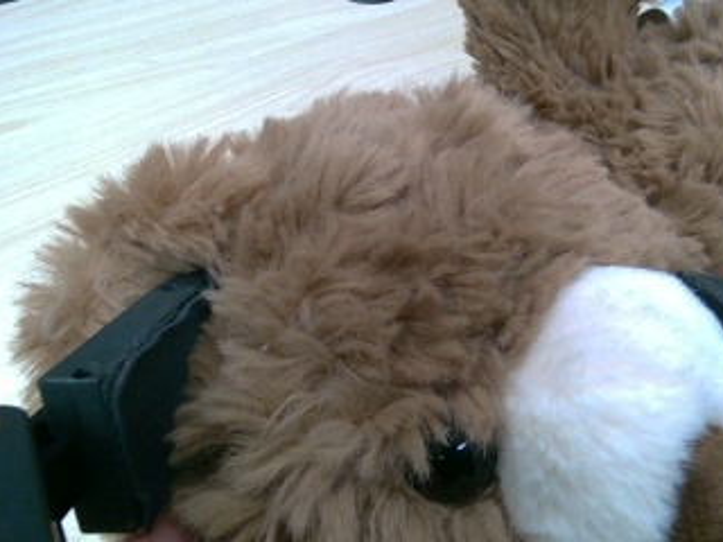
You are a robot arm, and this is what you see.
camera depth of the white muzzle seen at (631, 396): 54 mm
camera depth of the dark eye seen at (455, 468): 59 mm
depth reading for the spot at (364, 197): 75 mm
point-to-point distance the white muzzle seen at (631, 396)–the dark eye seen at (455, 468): 22 mm
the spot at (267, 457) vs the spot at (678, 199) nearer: The spot at (267, 457)
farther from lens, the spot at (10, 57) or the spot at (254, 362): The spot at (10, 57)
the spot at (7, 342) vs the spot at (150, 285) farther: The spot at (7, 342)
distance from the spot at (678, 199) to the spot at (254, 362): 87 mm
